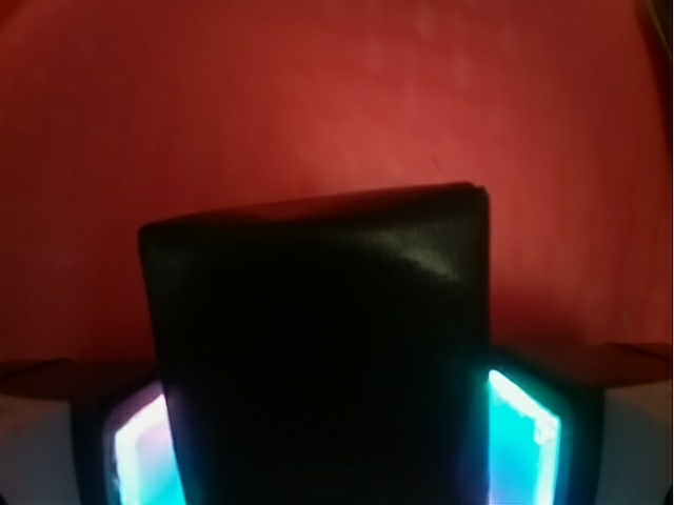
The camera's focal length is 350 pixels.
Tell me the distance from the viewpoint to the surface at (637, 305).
8.3 centimetres.
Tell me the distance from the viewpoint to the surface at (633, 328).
8.3 centimetres.
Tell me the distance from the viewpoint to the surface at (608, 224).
8.0 centimetres.
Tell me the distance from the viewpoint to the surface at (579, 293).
8.2 centimetres.
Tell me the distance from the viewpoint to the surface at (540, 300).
8.1 centimetres.
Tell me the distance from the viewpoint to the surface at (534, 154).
7.8 centimetres.
